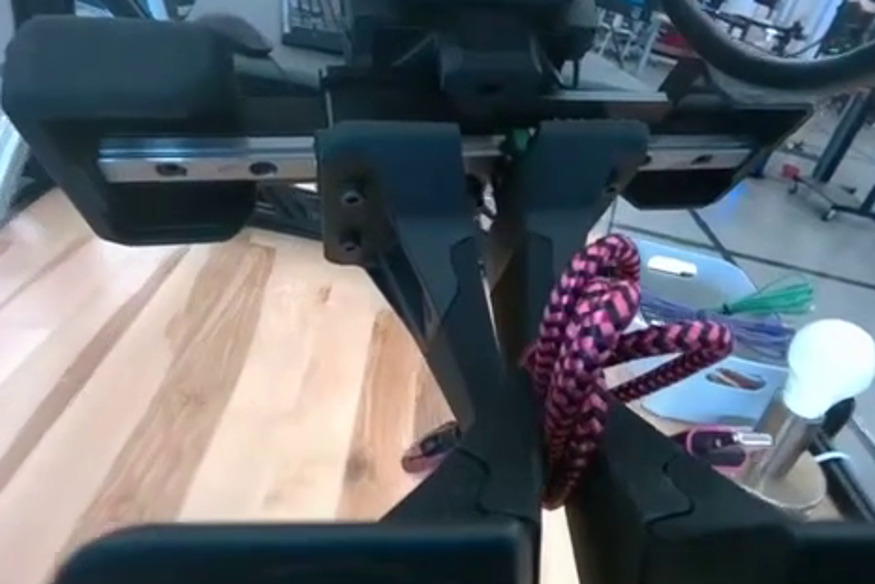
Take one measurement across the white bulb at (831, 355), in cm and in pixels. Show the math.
Physical size ~ 6.4 cm
Edges: (831, 320), (831, 404)
Size in the image = 404 - 320 = 84 px
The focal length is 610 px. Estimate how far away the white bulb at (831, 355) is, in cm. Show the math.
Depth = focal length * physical size / size in the image = 610 * 6.4 / 84 = 46.5 cm
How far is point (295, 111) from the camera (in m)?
0.15
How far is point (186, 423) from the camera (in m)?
0.40
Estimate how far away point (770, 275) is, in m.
3.35
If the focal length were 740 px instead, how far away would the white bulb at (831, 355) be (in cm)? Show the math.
Depth = focal length * physical size / size in the image = 740 * 6.4 / 84 = 56.4 cm
